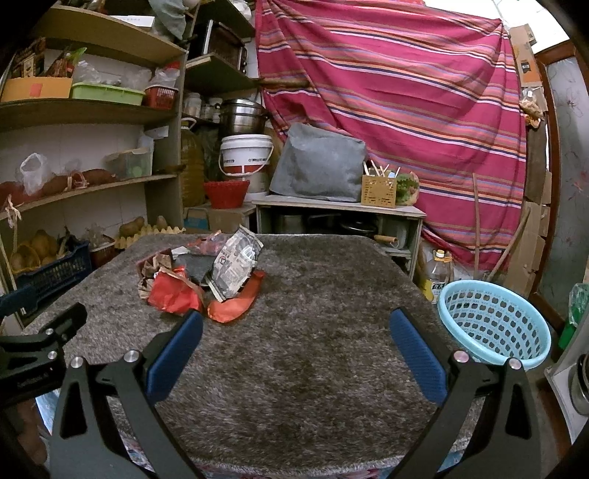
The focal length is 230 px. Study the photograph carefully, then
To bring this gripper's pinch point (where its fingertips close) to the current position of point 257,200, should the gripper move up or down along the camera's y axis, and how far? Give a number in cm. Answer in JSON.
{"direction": "up", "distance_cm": 22.0}

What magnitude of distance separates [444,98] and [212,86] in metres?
1.404

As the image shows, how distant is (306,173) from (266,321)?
33.87 inches

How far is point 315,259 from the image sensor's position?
1.653 ft

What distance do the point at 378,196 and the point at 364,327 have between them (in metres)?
0.747

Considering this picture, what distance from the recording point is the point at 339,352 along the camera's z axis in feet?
0.785

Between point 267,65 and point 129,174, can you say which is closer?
point 129,174

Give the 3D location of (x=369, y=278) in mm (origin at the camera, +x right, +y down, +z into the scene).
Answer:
(140, 69, 410)

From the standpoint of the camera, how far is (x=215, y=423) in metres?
0.144

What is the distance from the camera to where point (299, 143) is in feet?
3.303

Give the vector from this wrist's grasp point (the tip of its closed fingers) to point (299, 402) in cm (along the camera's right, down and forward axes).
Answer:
(0.3, 11.3, 4.4)

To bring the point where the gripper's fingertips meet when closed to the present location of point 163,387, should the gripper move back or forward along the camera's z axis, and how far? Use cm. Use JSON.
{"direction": "back", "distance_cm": 6.7}

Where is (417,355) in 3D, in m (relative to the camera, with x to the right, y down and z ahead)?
(0.050, 0.047, 0.075)

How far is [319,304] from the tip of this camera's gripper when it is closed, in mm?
221

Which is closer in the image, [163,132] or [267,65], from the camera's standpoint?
[163,132]

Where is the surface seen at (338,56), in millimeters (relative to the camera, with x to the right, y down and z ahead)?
(255, -1099, 987)

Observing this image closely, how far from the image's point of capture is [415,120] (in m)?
1.047

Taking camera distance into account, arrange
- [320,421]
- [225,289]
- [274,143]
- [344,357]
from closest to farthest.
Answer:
1. [320,421]
2. [344,357]
3. [225,289]
4. [274,143]

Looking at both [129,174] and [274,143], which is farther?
[274,143]

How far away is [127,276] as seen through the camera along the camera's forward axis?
392 mm

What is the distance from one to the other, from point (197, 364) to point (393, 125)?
1.359 metres

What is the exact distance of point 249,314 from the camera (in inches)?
12.29

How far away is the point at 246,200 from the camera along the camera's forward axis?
1131 millimetres

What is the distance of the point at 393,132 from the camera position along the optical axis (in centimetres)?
109.3

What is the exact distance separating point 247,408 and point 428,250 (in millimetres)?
1413

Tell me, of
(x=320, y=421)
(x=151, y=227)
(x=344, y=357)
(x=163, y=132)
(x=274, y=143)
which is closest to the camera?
(x=320, y=421)

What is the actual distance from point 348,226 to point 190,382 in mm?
910
